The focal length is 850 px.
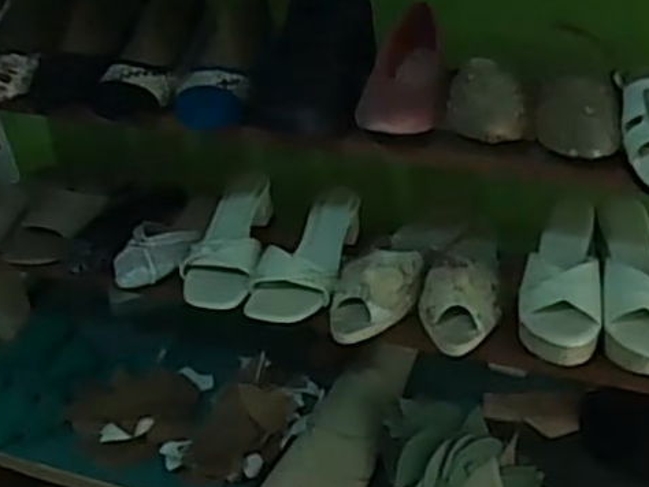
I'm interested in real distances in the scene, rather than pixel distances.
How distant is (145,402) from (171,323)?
0.590 feet

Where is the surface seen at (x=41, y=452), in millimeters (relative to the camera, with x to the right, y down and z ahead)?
(-398, 294, 1182)

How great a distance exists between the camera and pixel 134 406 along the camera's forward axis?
1186 millimetres

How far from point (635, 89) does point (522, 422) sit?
51.1cm

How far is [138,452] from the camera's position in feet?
3.754

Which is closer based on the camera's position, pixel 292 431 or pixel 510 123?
pixel 510 123

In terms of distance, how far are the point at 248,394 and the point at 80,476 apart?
0.281m

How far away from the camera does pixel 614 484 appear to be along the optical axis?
1.150 m

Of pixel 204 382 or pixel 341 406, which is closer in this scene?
pixel 341 406

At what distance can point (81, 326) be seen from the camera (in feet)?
4.494

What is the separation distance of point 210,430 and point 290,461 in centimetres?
14.5

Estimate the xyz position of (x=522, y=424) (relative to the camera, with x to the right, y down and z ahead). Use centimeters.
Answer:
(26.2, 24.0, 112.8)

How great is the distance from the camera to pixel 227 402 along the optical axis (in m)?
1.157

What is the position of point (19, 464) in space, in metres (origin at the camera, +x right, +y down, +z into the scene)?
(-0.427, 0.310, 1.173)

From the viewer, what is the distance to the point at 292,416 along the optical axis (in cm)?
115.7

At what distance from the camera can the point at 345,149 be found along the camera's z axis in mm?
823

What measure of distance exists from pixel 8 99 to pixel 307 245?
1.213 ft

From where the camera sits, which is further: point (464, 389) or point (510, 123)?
point (464, 389)

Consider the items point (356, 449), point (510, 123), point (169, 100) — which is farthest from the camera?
point (356, 449)

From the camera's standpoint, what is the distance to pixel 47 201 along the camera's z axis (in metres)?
1.103

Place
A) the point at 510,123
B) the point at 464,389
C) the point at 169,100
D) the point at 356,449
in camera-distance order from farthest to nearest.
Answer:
the point at 464,389 → the point at 356,449 → the point at 169,100 → the point at 510,123

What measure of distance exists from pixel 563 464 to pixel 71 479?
0.691 meters

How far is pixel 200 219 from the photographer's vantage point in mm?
1166
